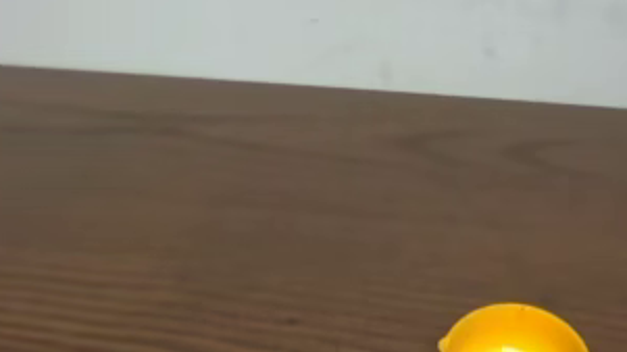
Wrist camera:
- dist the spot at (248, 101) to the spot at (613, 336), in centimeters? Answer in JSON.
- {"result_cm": 37.3}
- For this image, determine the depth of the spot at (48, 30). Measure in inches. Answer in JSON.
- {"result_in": 25.3}
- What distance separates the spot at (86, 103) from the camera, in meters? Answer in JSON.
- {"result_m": 0.602}
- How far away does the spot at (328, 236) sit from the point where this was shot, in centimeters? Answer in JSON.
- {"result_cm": 42.0}
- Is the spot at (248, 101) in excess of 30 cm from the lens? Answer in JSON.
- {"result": true}
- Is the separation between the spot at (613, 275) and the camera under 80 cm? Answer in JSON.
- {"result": true}
